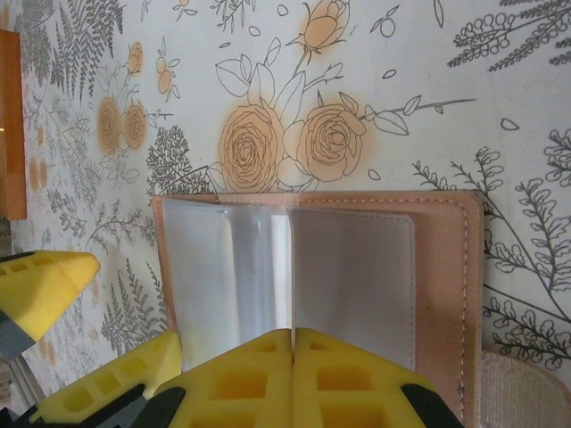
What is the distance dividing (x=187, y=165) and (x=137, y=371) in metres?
0.098

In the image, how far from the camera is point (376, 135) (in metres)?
0.107

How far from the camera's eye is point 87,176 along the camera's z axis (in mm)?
274

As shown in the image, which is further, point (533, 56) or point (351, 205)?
point (351, 205)

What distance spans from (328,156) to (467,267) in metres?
0.055

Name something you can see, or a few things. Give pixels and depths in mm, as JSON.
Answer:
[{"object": "tan strap", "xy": [526, 384], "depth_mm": 84}, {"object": "card holder", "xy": [446, 277], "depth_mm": 92}]

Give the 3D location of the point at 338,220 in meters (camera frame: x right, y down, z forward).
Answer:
(0.017, 0.002, 0.115)

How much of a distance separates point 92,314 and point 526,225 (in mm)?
314

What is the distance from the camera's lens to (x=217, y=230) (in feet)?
0.508

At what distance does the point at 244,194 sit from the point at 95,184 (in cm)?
17.3

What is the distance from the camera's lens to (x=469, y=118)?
0.292ft

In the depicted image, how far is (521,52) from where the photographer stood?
8.0 cm

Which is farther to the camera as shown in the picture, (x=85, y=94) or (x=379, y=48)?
(x=85, y=94)

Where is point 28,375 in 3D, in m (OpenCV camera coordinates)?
(-0.369, 0.230, 0.489)

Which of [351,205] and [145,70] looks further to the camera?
[145,70]

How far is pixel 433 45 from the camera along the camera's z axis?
0.094 meters

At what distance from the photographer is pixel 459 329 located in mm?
92

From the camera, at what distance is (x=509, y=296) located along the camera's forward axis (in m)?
0.086
